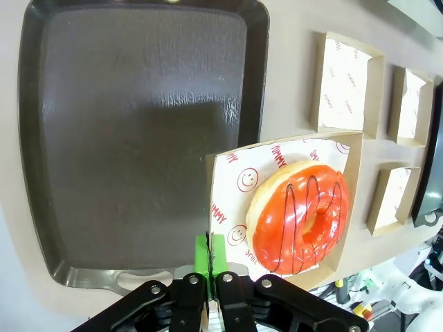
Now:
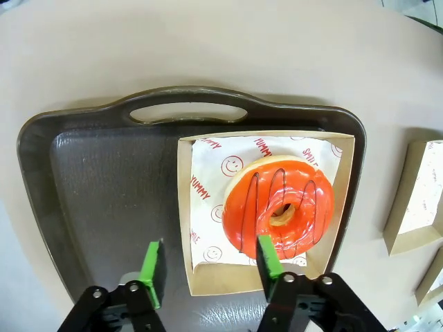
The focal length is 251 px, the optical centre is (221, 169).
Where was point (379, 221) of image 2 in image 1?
[303, 107]
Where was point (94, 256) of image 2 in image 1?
[52, 114]
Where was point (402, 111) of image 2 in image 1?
[306, 17]
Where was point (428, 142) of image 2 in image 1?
[329, 32]
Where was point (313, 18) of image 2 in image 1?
out of view
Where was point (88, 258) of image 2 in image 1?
[46, 118]
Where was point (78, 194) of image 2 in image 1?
[56, 53]
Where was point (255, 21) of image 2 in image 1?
out of view
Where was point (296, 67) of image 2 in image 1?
out of view
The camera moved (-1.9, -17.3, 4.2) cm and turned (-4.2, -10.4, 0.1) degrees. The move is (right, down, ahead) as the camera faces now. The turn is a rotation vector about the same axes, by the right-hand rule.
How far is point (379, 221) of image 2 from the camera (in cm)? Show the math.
Same point in image 1: (303, 107)
Lens distortion: too large to triangulate
Depth by eye ≈ 25.7 cm
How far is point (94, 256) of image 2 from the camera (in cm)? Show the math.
Same point in image 1: (52, 114)
Lens distortion: too large to triangulate
Depth by eye ≈ 22.7 cm
